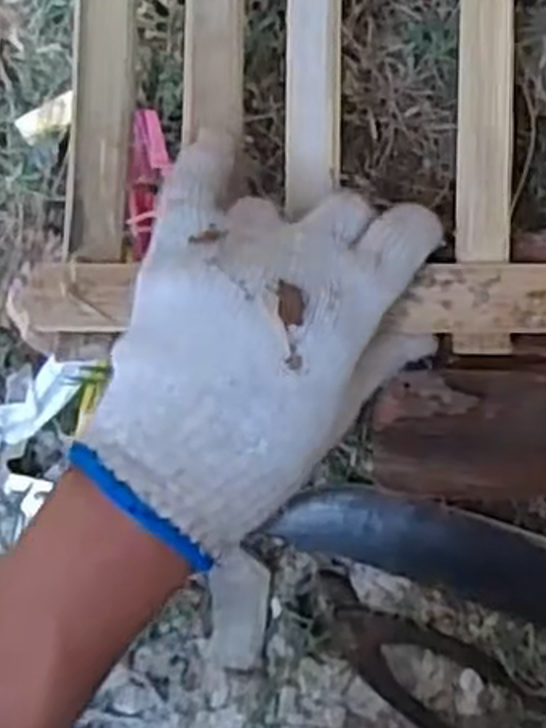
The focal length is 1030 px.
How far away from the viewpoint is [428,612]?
0.484m

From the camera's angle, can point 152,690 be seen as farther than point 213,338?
Yes

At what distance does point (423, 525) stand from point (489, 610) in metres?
0.047

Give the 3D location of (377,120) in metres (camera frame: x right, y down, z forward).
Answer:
(0.050, -0.117, 0.482)

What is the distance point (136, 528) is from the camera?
36.4 centimetres

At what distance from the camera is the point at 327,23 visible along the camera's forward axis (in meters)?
0.429

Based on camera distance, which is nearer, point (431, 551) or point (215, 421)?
point (215, 421)

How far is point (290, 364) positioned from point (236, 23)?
0.548ft

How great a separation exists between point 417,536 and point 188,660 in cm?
12.3

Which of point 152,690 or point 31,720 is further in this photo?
point 152,690

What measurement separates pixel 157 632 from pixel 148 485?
16.7cm

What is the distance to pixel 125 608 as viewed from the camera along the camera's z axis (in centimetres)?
36.6

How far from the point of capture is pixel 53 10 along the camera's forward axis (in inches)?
20.17

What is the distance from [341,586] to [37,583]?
0.178m

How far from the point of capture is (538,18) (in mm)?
453

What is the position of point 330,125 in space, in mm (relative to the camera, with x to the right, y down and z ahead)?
(24, -101, 430)

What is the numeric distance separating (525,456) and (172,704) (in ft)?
0.682

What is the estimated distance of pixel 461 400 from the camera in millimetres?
432

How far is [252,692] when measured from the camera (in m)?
0.496

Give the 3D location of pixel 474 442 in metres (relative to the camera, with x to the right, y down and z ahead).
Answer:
(0.085, 0.032, 0.437)

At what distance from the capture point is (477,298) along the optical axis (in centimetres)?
41.0
